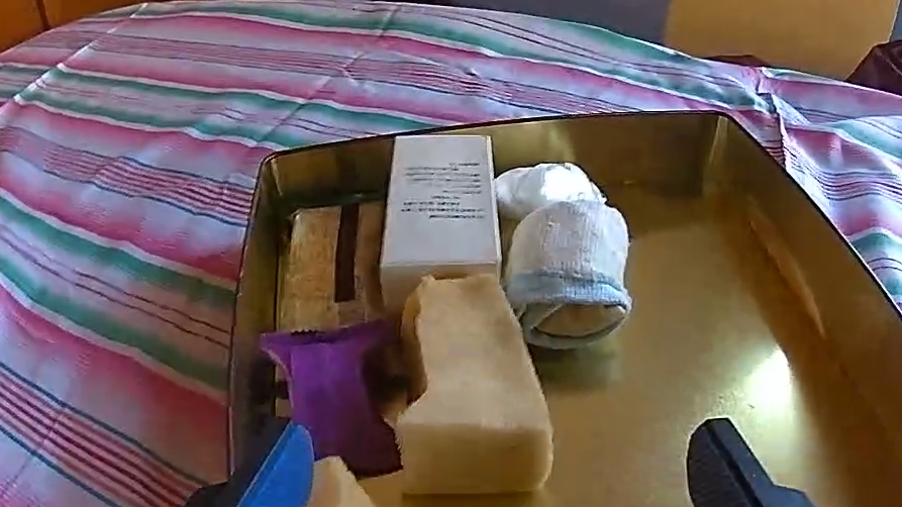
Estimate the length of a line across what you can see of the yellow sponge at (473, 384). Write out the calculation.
Real size ≈ 8.5 cm
Edges: (473, 276), (473, 493)
Size in pixels = 493 − 276 = 217 px
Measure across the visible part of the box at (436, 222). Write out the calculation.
Real size ≈ 5.0 cm
Edges: (385, 222), (497, 222)
Size in pixels = 497 − 385 = 112 px
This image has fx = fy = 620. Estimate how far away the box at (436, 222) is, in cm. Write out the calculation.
Distance from the camera = focal length × real size ÷ size in pixels = 620 × 5.0 ÷ 112 = 27.7 cm
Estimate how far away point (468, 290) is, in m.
0.243
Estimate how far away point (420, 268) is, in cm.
25.3
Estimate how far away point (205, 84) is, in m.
0.467
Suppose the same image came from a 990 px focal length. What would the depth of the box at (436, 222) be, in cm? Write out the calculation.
Distance from the camera = focal length × real size ÷ size in pixels = 990 × 5.0 ÷ 112 = 44.2 cm
